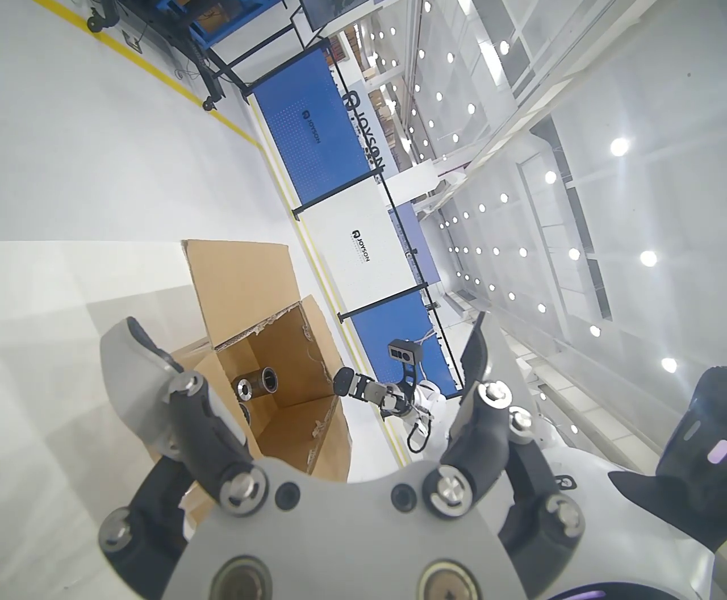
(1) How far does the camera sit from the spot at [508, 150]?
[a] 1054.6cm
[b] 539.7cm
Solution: b
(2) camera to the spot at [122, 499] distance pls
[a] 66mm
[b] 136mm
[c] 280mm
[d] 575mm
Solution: c
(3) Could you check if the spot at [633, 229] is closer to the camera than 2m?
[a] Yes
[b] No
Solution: b
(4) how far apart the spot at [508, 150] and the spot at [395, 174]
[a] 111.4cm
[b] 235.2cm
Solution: b
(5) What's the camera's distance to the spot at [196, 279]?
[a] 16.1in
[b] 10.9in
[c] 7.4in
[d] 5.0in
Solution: b
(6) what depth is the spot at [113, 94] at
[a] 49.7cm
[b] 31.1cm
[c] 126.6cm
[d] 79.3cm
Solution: c
